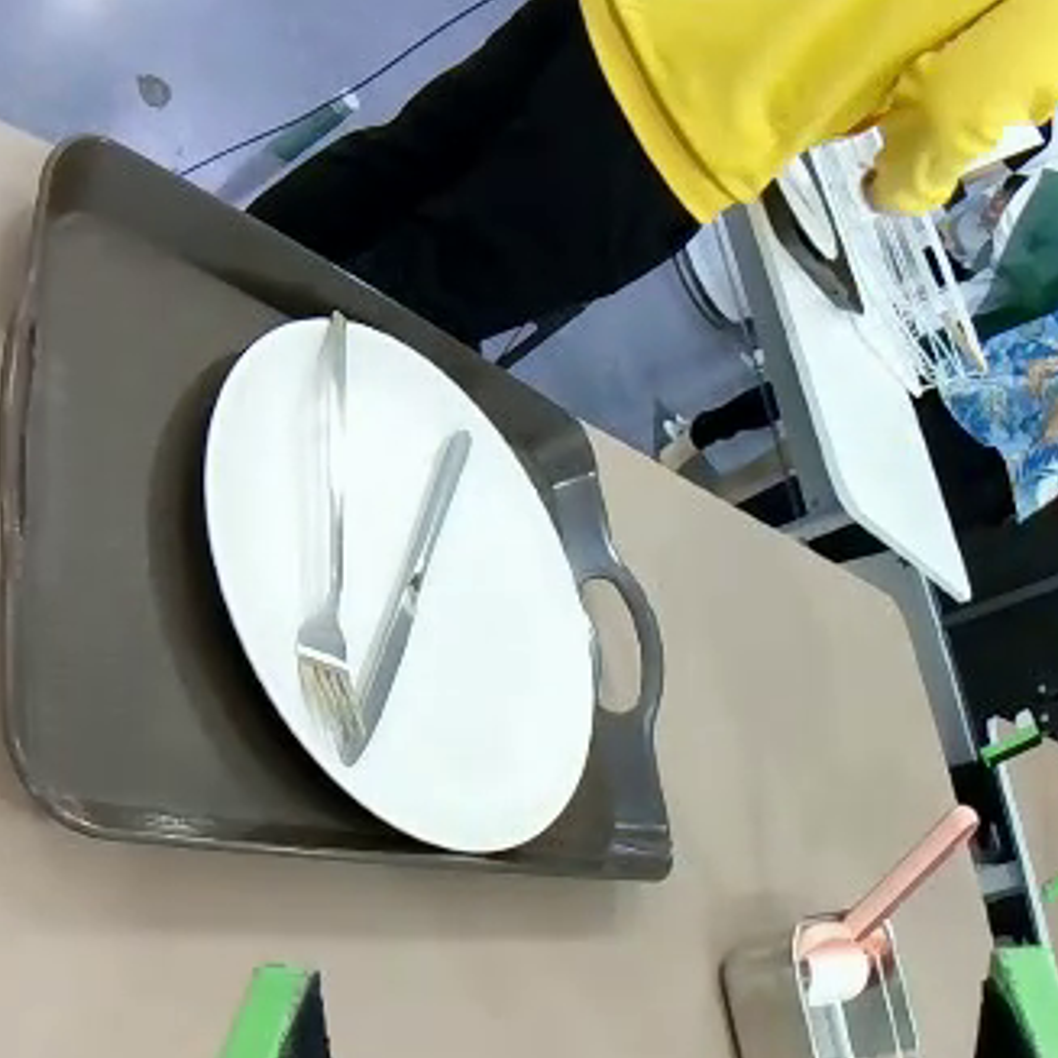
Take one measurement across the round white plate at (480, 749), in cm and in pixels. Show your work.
Actual size ≈ 24.9 cm
Opposite edges: (272, 335), (524, 839)
Size in the image = √((524 − 272)² + (839 − 335)²) = 563 px
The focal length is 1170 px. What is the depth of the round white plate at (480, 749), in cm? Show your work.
Distance = focal length × actual size / size in the image = 1170 × 24.9 / 563 = 51.7 cm
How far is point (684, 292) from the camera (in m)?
3.768
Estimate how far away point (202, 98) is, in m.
1.897
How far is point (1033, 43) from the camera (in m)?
0.896
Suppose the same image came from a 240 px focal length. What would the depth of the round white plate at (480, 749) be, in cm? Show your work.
Distance = focal length × actual size / size in the image = 240 × 24.9 / 563 = 10.6 cm
